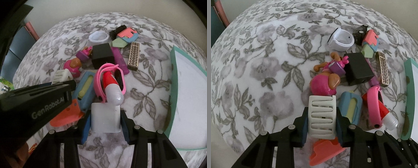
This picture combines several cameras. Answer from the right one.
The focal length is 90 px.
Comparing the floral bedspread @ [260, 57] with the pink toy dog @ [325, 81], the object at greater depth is the floral bedspread.
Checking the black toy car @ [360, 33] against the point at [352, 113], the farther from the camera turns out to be the black toy car @ [360, 33].
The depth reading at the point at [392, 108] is 136 millimeters.
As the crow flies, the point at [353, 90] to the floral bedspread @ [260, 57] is 205 millimeters.
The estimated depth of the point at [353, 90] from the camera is 152 millimeters.
